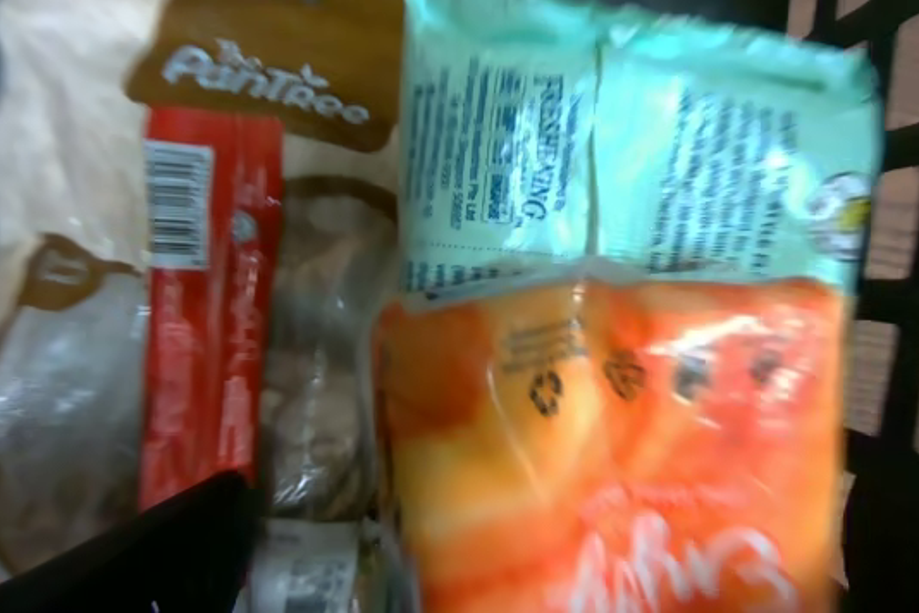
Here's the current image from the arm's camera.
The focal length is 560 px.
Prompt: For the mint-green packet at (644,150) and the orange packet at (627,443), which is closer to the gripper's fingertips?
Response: The orange packet.

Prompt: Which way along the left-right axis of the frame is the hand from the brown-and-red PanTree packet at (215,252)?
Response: Right.

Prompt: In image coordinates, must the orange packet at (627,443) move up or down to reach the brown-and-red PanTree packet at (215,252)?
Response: Up.

